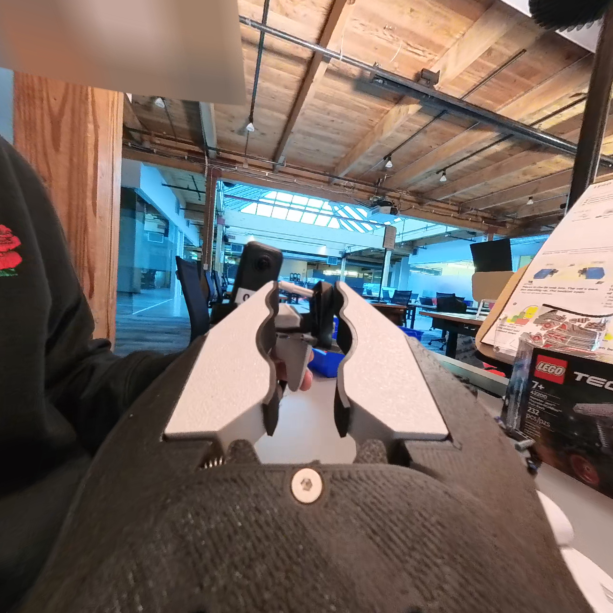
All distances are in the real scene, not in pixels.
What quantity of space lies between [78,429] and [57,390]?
0.05 metres

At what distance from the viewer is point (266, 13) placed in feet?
7.83

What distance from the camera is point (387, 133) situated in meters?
3.66

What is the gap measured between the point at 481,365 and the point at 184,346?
3.43 m

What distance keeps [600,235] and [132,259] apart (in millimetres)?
5893

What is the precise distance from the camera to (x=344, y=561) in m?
0.04

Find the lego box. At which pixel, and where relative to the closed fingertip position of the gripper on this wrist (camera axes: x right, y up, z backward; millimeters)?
[573, 414], offset (313, -141, -149)

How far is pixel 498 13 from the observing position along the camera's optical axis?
84.75 inches

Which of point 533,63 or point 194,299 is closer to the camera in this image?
point 194,299

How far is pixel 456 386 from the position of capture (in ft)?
0.24

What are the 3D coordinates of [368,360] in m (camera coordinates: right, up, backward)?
(0.020, -0.018, -0.083)

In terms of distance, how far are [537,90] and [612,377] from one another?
14.276 ft

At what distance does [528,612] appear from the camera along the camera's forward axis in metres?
0.04

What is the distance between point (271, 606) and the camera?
1.45 inches

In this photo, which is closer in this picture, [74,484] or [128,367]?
[74,484]

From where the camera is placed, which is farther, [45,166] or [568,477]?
[45,166]

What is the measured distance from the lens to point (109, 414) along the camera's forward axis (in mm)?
271

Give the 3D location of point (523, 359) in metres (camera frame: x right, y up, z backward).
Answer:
(0.321, -0.079, -0.381)
